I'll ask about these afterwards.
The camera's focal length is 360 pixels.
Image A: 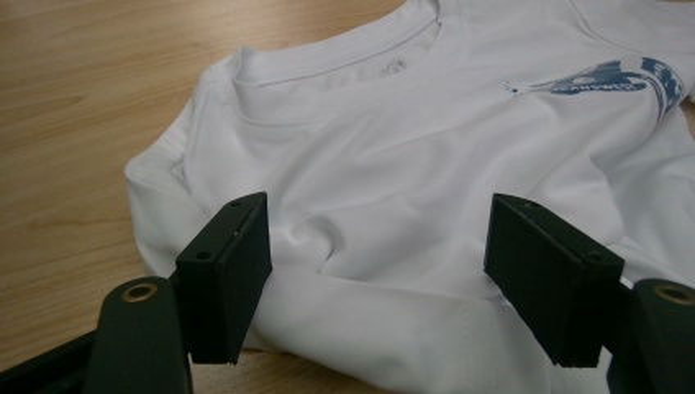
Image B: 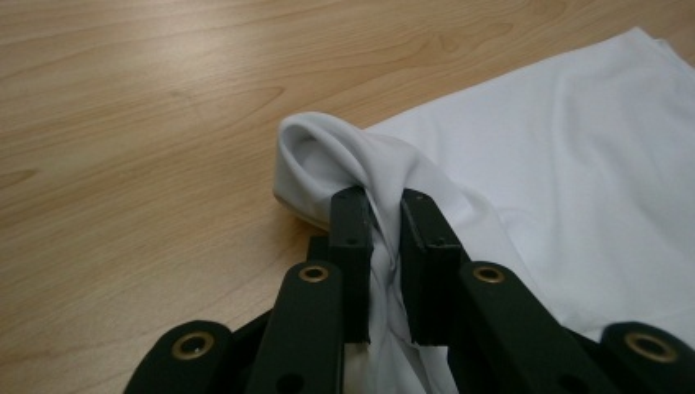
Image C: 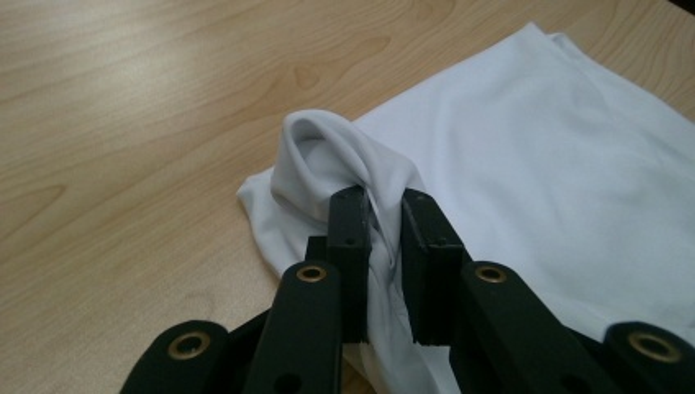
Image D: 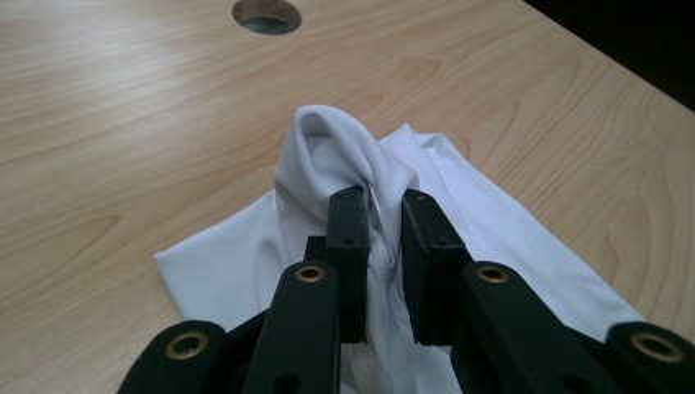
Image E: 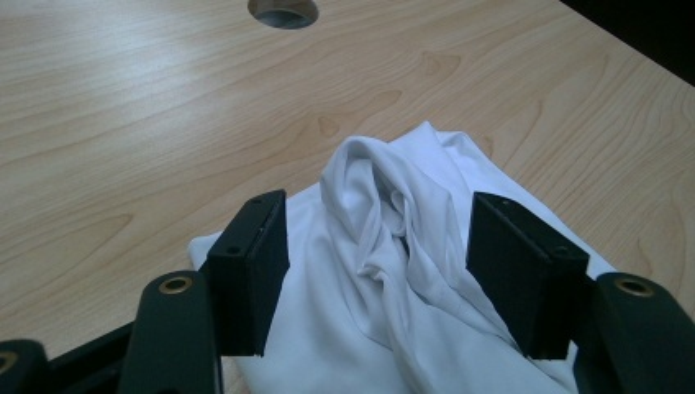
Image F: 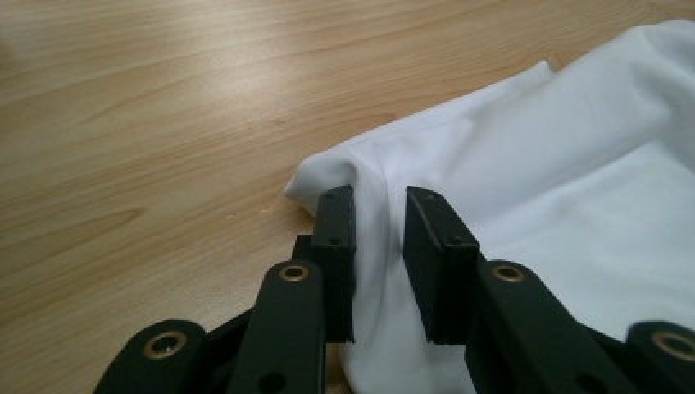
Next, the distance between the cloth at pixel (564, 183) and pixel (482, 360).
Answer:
Estimated: 7.8 cm.
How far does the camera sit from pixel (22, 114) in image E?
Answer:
Close to 16.7 cm.
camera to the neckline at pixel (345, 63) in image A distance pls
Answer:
It's roughly 18.3 cm from the lens.
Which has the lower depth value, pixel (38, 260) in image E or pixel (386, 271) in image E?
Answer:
That would be pixel (386, 271) in image E.
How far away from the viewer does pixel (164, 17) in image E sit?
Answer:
Its depth is about 22.3 cm.
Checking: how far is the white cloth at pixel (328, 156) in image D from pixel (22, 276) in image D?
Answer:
About 12.8 cm apart.
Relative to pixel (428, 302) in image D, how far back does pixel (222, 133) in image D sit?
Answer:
Pixel (222, 133) in image D is farther by 11.2 cm.
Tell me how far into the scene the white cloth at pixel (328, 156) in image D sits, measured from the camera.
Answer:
Depth: 10.6 cm.
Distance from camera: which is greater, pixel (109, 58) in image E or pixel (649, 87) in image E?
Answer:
It's pixel (649, 87) in image E.
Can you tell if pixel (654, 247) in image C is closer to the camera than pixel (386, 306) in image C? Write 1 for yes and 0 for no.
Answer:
0
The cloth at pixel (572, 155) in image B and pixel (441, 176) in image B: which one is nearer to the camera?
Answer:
Pixel (441, 176) in image B is the nearer one.
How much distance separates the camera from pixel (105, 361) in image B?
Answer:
I'd estimate 10.0 cm.
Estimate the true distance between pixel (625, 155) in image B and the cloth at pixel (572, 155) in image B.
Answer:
Approximately 3.0 cm.
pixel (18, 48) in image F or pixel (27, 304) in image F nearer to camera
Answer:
Pixel (27, 304) in image F is nearer the lens.
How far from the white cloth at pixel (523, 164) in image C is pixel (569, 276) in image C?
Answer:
Straight line: 5.3 cm.
